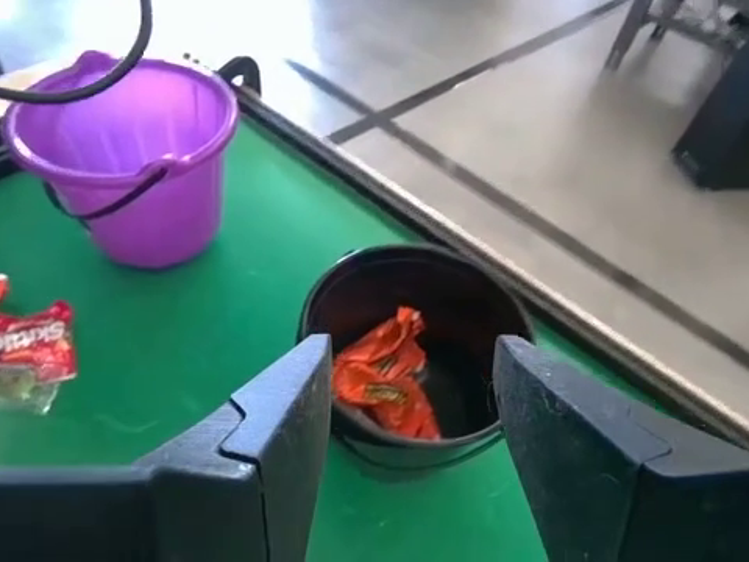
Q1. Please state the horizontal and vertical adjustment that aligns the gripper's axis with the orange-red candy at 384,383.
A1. 0.6 centimetres left / 14.6 centimetres down

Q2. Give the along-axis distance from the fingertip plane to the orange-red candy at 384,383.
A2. about 22.4 centimetres

